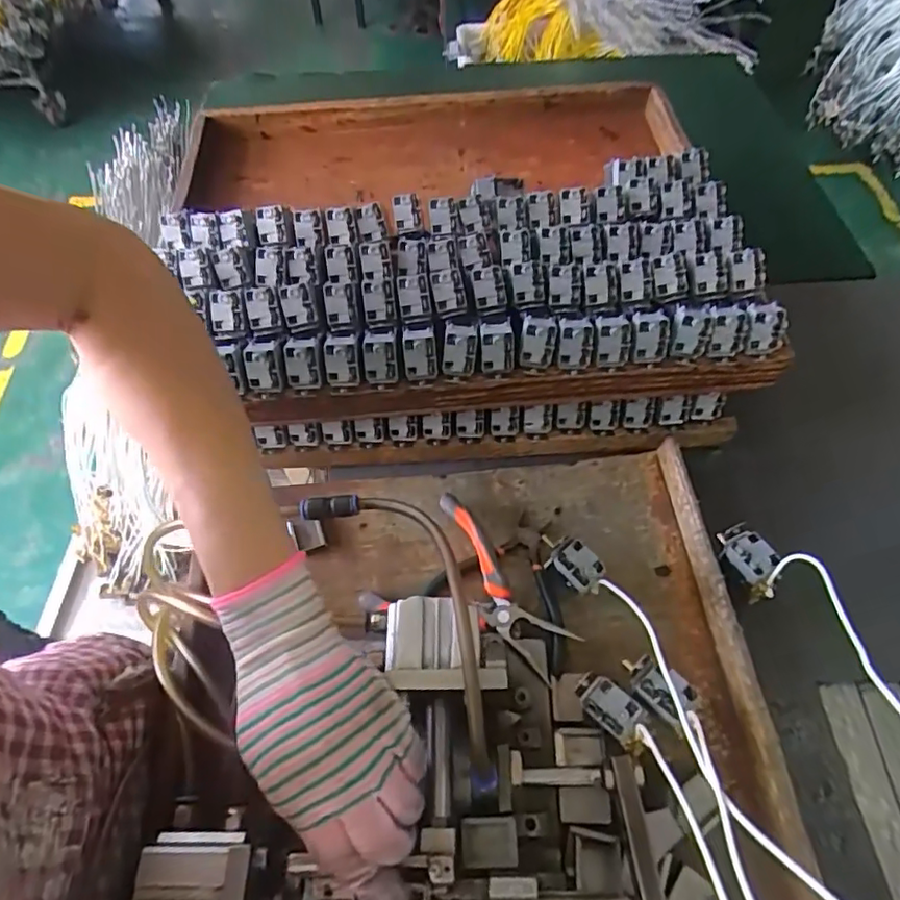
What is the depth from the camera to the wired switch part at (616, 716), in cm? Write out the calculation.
Opposite edges: (577, 687), (639, 740)
True size parallel to the image plane ≈ 4.9 cm
Size in pixels = √((639 − 577)² + (740 − 687)²) = 82 px
Focal length ≈ 600 px
Distance from the camera = focal length × true size ÷ size in pixels = 600 × 4.9 ÷ 82 = 35.9 cm
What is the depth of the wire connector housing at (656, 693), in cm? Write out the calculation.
Opposite edges: (627, 661), (687, 711)
True size parallel to the image plane ≈ 4.6 cm
Size in pixels = √((687 − 627)² + (711 − 661)²) = 78 px
Distance from the camera = focal length × true size ÷ size in pixels = 600 × 4.6 ÷ 78 = 35.4 cm
